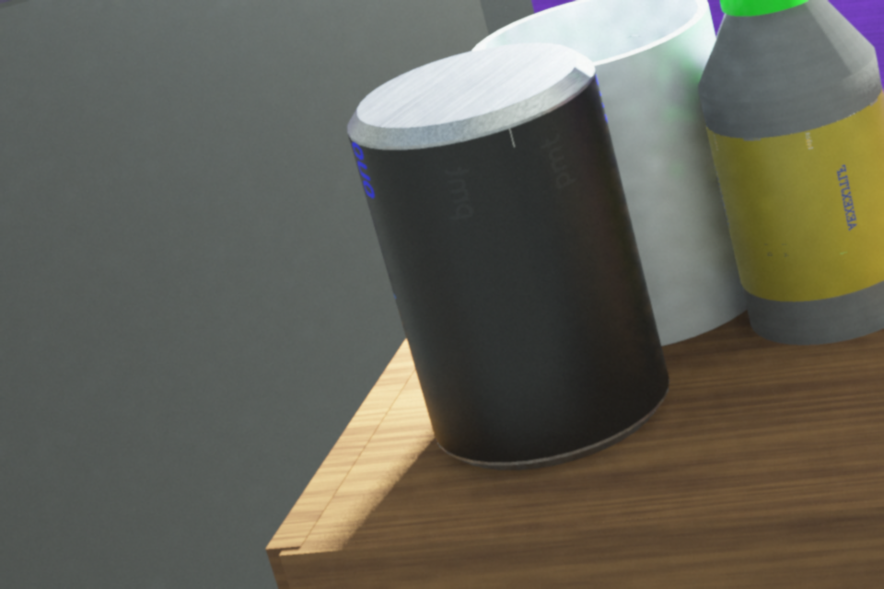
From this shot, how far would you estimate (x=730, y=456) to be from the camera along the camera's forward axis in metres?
0.641

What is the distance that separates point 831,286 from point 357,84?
1494 mm

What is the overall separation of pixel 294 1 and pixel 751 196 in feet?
4.832

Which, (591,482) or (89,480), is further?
(89,480)

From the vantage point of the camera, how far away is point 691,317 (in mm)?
721

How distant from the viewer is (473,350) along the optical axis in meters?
0.649

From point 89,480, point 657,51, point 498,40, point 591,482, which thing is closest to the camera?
point 591,482

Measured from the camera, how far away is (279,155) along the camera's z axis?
2.163 metres

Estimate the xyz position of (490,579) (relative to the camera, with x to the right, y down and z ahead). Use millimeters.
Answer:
(14, 81, 639)

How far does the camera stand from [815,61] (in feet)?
2.180

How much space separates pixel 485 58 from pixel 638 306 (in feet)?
0.286

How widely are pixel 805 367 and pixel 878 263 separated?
39 millimetres

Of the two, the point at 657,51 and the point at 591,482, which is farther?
the point at 657,51

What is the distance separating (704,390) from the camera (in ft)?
2.246

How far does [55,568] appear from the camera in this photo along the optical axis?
7.437 ft

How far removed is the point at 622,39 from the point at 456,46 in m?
1.404

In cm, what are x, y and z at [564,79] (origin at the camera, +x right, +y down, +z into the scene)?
(3.4, -6.1, 63.6)

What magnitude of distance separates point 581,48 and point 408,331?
14.5 cm

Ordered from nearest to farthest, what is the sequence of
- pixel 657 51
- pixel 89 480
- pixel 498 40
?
pixel 657 51
pixel 498 40
pixel 89 480

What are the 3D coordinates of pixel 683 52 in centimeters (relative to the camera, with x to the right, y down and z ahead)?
(7.5, -7.5, 69.8)

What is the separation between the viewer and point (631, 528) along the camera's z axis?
0.618m

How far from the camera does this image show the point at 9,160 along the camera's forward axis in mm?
2122

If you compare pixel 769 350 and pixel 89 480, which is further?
pixel 89 480
